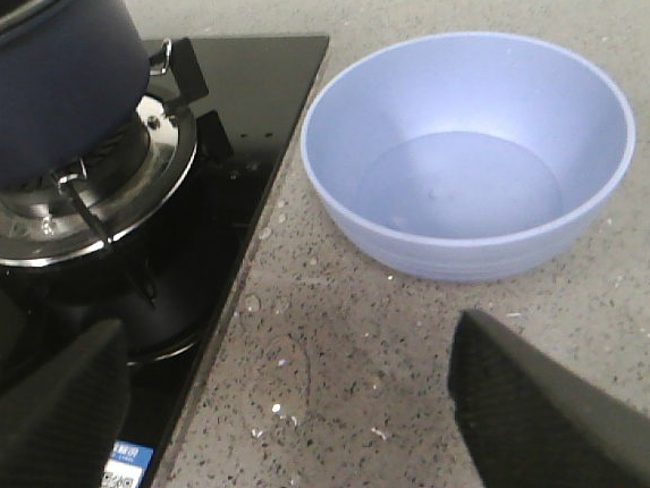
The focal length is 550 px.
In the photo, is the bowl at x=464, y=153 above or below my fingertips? above
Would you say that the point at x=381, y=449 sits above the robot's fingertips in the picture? no
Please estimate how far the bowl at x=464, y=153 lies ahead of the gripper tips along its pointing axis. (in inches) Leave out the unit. 8.3
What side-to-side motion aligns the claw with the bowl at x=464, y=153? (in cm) 10.1 to the right
